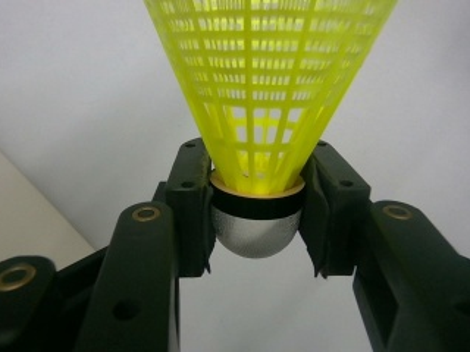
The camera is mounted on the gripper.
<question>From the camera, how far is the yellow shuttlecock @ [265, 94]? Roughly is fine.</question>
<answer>Approximately 7 cm.</answer>
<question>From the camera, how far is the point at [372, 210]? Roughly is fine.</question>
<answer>Approximately 8 cm.</answer>
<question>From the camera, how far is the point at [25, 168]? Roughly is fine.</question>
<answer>Approximately 22 cm.</answer>
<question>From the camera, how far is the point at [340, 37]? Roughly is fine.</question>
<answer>Approximately 6 cm.</answer>
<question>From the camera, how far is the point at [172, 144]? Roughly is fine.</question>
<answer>Approximately 23 cm.</answer>
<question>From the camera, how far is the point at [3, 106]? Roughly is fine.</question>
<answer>Approximately 22 cm.</answer>
